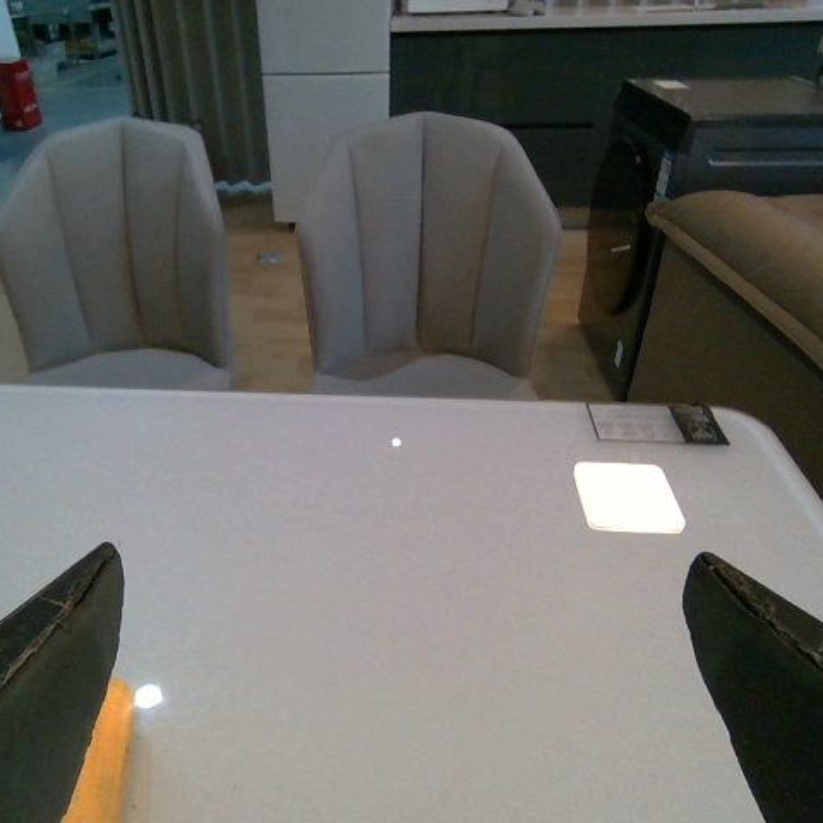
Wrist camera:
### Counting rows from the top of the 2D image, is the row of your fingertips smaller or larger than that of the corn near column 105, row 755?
Smaller.

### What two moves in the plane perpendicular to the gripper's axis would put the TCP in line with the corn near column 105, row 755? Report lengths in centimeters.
Left: 15.1cm; down: 30.2cm.

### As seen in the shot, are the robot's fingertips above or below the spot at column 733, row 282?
Below.

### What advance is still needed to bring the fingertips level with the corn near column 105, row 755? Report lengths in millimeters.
Around 170mm.

